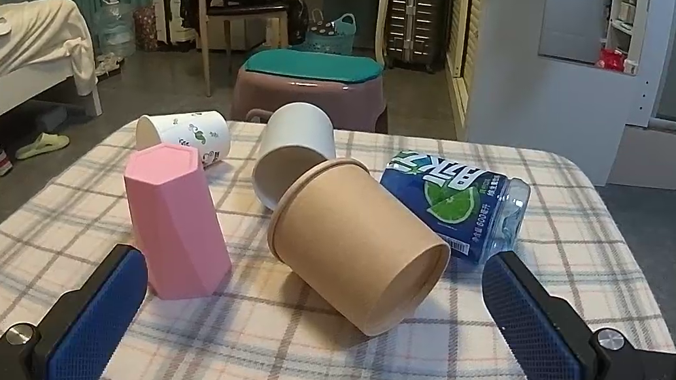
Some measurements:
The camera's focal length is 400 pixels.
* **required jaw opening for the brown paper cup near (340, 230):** 2.8in
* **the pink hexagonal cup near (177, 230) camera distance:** 9.1in
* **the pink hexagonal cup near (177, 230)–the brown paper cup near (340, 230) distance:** 3.9in
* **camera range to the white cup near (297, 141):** 12.7in
